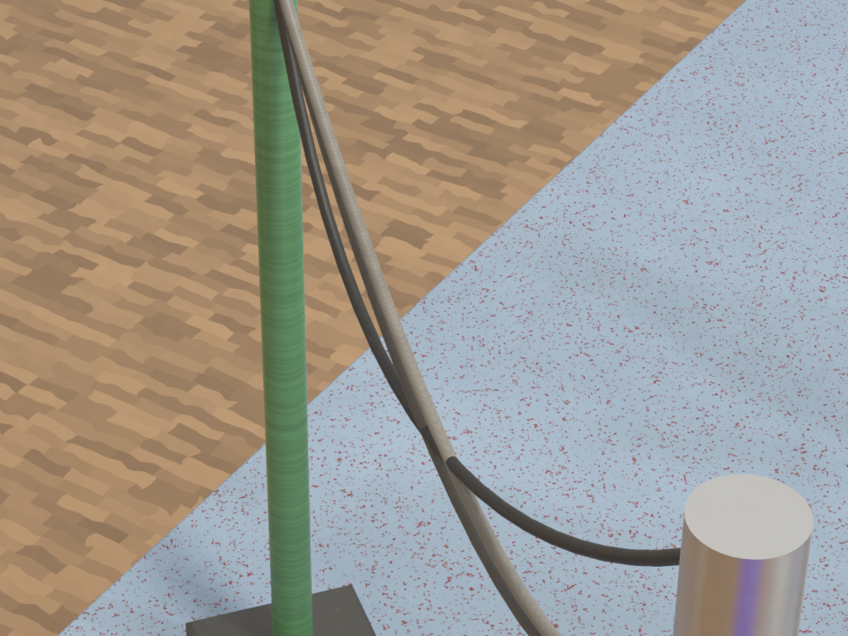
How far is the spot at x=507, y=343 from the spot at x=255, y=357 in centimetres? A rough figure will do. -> 152 cm.
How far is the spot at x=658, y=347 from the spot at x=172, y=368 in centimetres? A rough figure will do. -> 153 cm.
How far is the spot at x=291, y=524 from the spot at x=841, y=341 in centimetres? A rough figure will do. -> 34 cm.
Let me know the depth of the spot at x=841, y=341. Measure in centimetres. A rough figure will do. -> 115 cm.
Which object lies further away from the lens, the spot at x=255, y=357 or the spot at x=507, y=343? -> The spot at x=255, y=357.
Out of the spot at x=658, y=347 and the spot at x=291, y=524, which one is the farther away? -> The spot at x=658, y=347.
